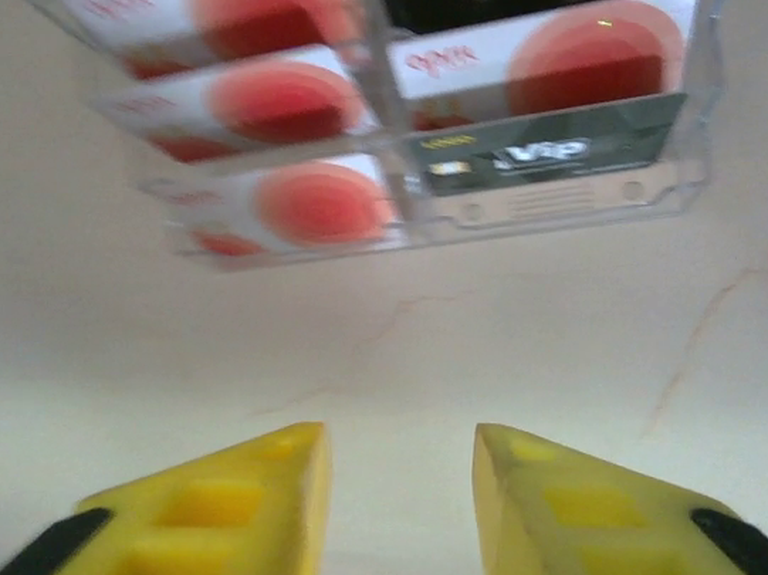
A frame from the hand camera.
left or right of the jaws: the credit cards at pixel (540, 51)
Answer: right
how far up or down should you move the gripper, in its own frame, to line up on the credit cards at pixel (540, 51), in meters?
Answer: up: 0.051 meters
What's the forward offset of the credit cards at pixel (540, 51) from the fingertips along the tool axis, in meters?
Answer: around 0.105 meters
